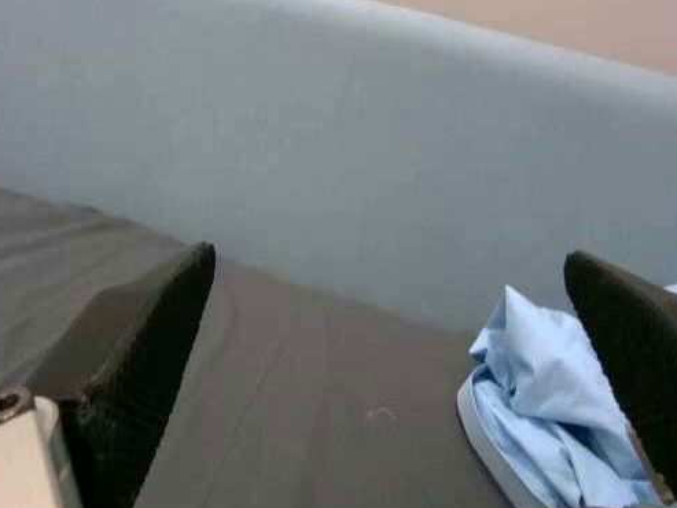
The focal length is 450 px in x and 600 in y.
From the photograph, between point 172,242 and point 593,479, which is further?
point 172,242

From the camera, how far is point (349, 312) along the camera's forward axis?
27.16 inches

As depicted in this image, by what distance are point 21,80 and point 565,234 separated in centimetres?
97.2

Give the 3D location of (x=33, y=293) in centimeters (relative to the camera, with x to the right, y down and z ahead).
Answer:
(-34.6, 3.4, 51.2)

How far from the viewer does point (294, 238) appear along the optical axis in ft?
2.59

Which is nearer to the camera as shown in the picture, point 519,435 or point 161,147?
point 519,435

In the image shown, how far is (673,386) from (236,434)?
37.9 cm

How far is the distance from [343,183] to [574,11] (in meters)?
0.48

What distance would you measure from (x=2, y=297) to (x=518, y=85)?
28.18 inches

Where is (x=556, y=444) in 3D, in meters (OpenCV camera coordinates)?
(0.215, 0.140, 0.425)

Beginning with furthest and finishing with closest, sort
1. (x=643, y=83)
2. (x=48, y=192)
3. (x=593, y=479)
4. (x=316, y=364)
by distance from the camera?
(x=48, y=192) → (x=643, y=83) → (x=316, y=364) → (x=593, y=479)

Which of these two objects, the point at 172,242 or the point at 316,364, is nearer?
the point at 316,364

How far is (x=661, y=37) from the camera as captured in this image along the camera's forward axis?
30.31 inches

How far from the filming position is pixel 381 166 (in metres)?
0.74

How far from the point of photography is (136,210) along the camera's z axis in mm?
831

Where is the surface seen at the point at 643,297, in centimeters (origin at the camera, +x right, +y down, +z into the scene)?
(7.0, 0.7, 9.8)

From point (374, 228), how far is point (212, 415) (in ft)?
1.35

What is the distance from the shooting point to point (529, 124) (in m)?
0.69

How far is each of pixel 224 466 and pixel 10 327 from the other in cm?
25.7

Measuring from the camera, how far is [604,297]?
111 mm

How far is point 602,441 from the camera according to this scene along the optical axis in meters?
0.41

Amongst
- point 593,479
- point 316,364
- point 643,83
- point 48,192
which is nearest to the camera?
point 593,479

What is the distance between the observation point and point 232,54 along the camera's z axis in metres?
0.75
